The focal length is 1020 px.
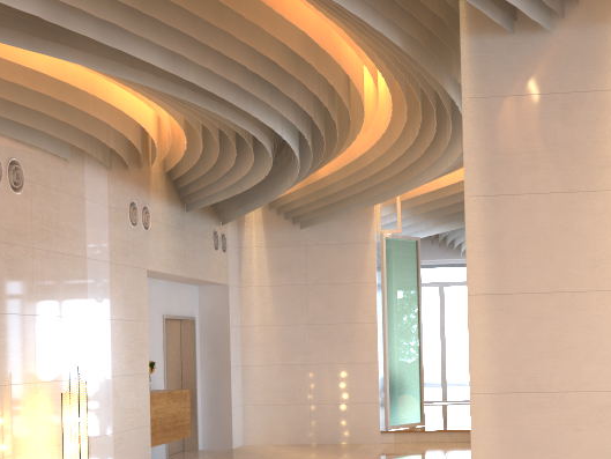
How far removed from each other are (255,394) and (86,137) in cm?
692

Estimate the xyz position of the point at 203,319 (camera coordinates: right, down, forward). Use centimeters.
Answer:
(-161, 144, 1648)

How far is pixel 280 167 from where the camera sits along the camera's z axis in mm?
12670

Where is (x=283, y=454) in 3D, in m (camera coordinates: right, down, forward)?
(-0.33, 3.32, 14.95)

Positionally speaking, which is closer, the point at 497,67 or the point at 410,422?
the point at 497,67

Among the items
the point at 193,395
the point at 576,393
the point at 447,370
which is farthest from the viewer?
the point at 447,370

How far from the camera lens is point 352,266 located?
16.6m

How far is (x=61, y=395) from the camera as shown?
9898mm

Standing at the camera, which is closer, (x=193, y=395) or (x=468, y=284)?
(x=468, y=284)

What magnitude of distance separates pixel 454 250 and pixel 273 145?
12.0 m

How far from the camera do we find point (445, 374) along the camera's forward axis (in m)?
23.4

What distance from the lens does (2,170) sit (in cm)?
976

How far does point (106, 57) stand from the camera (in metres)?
7.35

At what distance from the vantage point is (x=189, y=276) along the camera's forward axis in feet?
48.0

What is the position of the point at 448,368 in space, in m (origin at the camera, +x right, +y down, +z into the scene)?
(3.31, 3.20, 23.41)

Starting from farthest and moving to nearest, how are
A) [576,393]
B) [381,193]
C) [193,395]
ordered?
[193,395] → [381,193] → [576,393]

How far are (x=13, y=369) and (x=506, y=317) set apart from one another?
17.1 feet

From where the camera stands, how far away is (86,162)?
1154 cm

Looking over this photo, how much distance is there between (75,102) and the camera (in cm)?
982

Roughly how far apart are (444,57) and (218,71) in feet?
5.41

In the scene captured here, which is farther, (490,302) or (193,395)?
(193,395)

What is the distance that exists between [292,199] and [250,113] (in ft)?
21.8

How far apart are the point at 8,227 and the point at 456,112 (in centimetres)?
454
